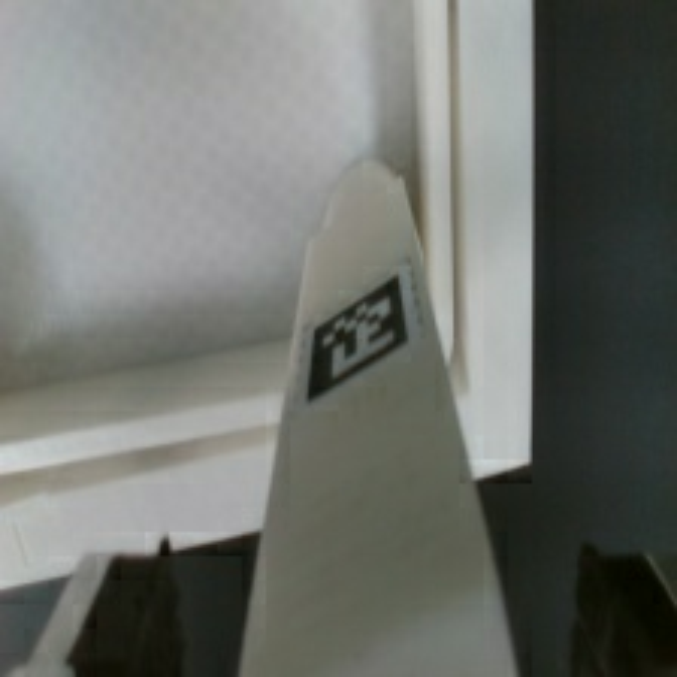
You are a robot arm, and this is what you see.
The distance between the lens and the spot at x=557, y=77 is 16cm.
The distance between the lens and the spot at x=61, y=346 is 19cm.
The distance between the lens and the tagged leg located at x=370, y=364 is 9cm.
The distance between the lens and the spot at x=463, y=113 is 14cm.
